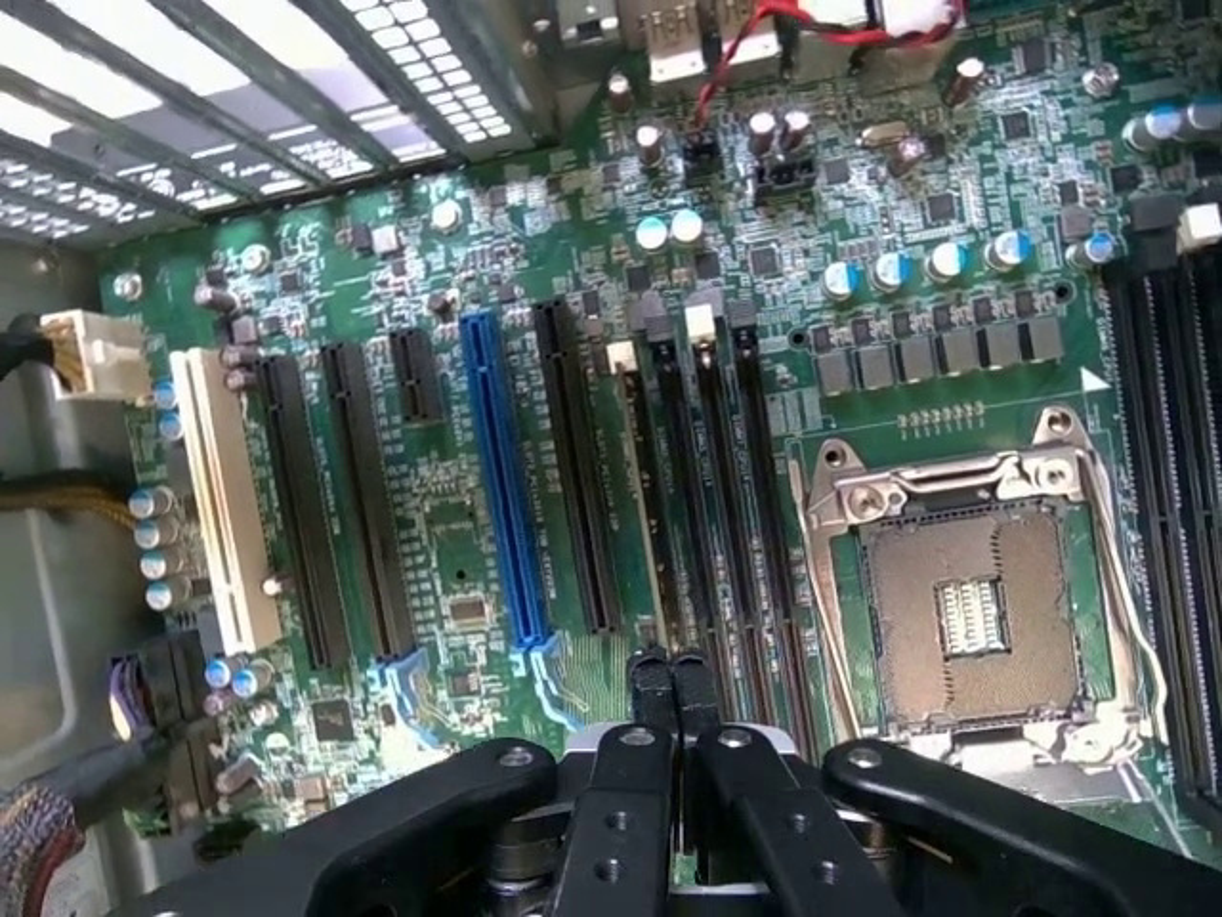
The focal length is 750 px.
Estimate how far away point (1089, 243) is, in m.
0.18
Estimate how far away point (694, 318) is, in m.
0.18
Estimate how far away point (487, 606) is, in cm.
21.4
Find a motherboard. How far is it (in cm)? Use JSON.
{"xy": [760, 386], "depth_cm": 19.5}
